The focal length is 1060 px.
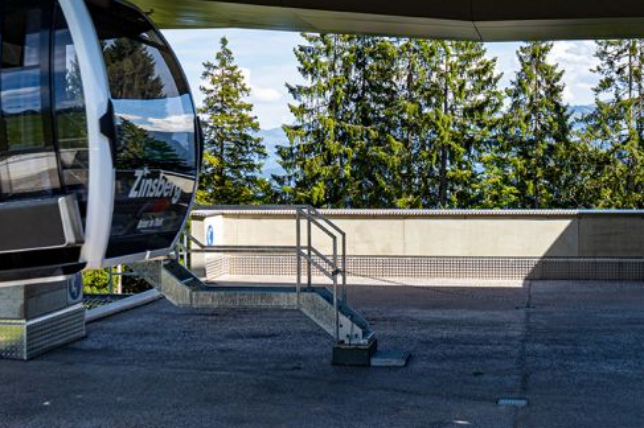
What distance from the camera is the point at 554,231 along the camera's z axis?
59.5ft

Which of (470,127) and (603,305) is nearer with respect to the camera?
(603,305)

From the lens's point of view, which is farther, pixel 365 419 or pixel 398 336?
pixel 398 336

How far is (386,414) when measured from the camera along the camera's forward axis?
27.6ft

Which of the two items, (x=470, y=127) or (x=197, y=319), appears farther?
(x=470, y=127)

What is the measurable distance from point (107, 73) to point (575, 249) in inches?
472

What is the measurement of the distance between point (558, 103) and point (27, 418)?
5033 centimetres

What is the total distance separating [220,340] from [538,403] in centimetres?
452

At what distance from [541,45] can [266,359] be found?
48.7m

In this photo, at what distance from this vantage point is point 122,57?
8.05 m

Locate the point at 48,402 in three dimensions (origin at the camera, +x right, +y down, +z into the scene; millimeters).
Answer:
(-2269, 1555, 8973)

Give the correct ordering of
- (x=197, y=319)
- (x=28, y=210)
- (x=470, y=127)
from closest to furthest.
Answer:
(x=28, y=210) < (x=197, y=319) < (x=470, y=127)

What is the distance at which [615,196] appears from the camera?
5442 centimetres

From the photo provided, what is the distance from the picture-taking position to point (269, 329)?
12976 millimetres

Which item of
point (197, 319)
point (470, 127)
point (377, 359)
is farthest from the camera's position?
point (470, 127)

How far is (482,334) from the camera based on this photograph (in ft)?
40.2

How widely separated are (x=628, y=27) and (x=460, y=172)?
41.6 meters

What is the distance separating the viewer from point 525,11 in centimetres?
1197

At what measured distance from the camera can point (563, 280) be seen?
17.7m

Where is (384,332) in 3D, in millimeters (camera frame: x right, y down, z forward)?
(733, 1382, 12537)

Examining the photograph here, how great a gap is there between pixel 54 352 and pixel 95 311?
2.62 m

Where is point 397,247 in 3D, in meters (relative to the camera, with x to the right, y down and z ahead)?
(1.33, 0.58, 18.63)

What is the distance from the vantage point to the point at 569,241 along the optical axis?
59.2ft
